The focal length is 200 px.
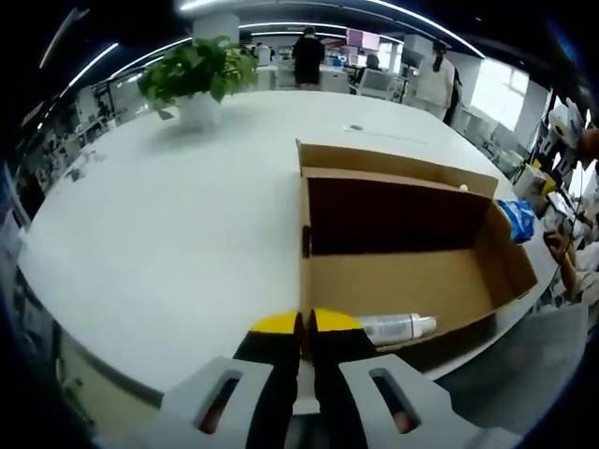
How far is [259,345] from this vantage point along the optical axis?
0.236 ft

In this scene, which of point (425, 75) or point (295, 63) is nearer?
point (425, 75)

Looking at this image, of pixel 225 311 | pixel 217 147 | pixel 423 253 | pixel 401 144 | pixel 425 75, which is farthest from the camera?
pixel 425 75

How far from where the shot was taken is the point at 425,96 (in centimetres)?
195.0

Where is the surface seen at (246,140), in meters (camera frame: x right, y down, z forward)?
(-0.147, -0.201, 0.437)

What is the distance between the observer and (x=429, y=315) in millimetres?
178

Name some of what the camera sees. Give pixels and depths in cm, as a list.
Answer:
- potted green plant (197, 73): 33.0 cm
- large white round-edged table (159, 234): 23.8 cm

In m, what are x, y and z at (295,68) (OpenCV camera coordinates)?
(-0.164, -2.172, 2.152)

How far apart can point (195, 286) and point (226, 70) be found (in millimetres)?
536

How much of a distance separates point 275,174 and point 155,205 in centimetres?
23.1

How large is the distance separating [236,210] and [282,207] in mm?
69

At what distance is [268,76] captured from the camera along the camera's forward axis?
90.70 inches

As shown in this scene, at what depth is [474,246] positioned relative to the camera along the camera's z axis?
0.787ft

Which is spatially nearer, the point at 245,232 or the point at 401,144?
the point at 245,232

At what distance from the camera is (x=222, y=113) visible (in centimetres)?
60.7

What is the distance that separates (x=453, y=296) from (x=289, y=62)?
11.226 feet

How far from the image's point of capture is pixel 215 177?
33.3 cm

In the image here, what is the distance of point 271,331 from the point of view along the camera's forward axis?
0.08 m
